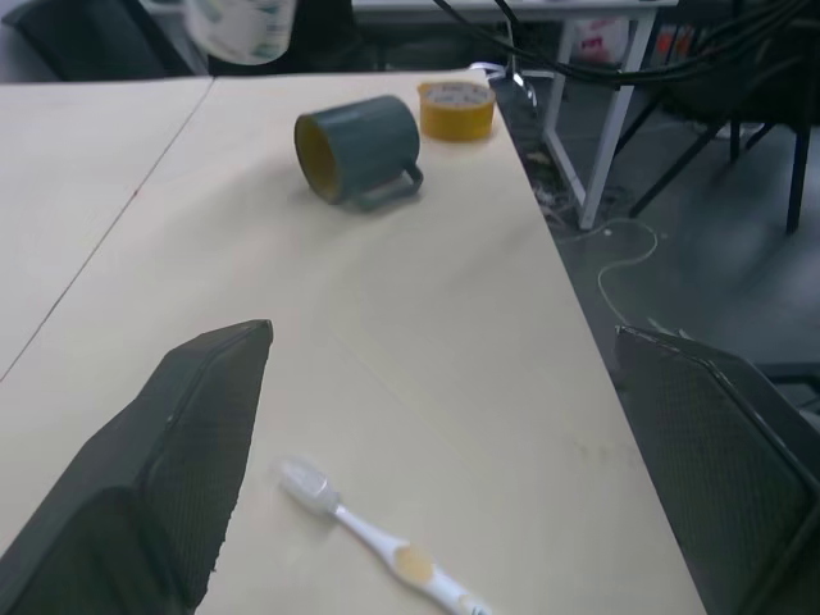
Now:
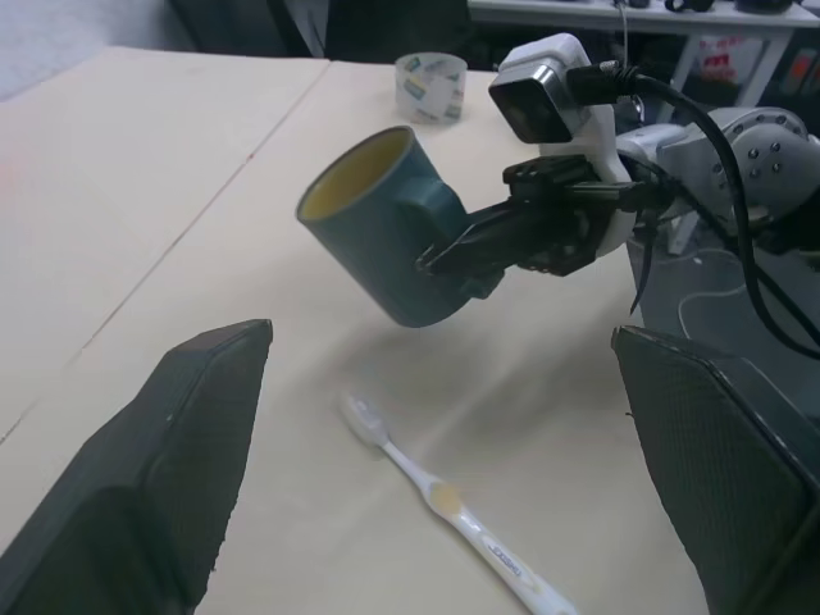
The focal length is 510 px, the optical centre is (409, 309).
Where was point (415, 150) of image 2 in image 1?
moved
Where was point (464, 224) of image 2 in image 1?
moved
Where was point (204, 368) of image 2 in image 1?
on the gripper
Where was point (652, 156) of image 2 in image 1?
moved
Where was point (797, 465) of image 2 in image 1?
on the gripper
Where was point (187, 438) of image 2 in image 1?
on the gripper
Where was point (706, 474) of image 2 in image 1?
on the gripper
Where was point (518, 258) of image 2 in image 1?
moved
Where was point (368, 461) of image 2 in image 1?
[319, 534]
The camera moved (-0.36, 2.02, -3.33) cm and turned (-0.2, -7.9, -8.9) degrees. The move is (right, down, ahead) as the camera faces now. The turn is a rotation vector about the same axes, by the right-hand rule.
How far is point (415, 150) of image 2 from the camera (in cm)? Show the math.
Match in image 1: it moved, so can't triangulate
Depth ~ 27.9 cm
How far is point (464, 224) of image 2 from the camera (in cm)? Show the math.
Match in image 1: it moved, so can't triangulate
Depth ~ 27.5 cm
